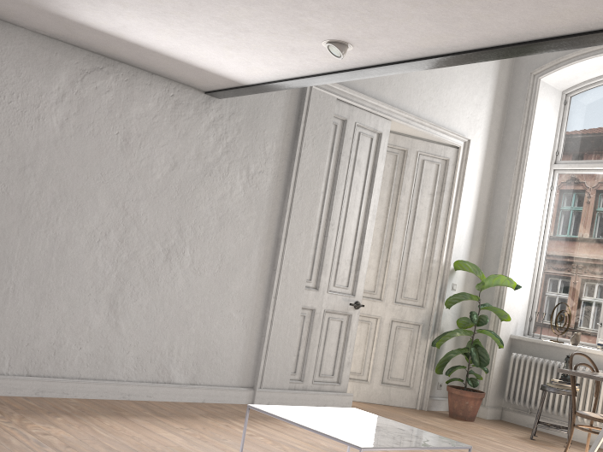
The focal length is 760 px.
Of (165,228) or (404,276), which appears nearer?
(165,228)

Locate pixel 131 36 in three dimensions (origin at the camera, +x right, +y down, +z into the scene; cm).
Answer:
(-108, -121, 484)

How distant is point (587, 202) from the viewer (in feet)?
27.5

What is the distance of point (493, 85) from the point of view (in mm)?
8548

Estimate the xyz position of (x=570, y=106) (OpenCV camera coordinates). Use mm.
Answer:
(2997, -1332, 8741)

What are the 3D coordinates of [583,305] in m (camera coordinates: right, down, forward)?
(2.98, 0.85, 8.17)

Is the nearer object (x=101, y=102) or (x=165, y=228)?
(x=101, y=102)

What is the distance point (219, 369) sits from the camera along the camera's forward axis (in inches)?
246

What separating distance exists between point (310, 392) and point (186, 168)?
241 centimetres

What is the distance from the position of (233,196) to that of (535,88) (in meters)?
4.02

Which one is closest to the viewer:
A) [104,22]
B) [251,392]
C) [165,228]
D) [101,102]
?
[104,22]

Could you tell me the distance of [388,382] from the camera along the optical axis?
312 inches

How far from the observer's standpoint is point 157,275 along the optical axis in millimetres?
5804

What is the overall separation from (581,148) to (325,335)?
3.70 m

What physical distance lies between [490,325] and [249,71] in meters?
4.46

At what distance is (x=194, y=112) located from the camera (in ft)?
19.6

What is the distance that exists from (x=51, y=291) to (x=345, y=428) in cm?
250

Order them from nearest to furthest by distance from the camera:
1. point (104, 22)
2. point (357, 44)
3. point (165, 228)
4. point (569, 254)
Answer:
point (357, 44)
point (104, 22)
point (165, 228)
point (569, 254)

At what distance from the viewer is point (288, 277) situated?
670 centimetres

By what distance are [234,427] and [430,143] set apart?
4.05 meters

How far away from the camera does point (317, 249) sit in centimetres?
696

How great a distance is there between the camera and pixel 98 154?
5.43 metres

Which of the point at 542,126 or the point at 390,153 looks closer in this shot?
the point at 390,153
